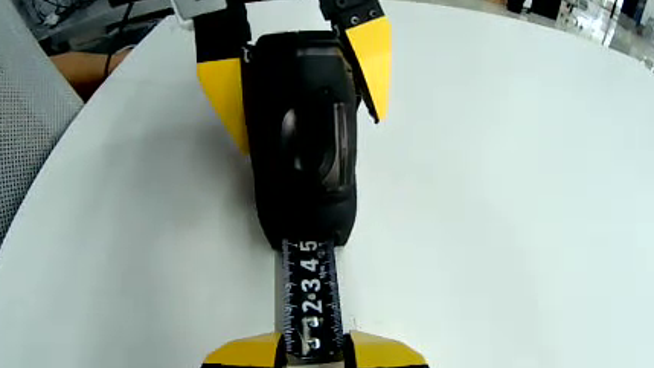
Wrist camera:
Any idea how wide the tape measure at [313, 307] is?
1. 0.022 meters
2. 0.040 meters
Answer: 1
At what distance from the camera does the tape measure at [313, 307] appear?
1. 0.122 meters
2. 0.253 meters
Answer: 1
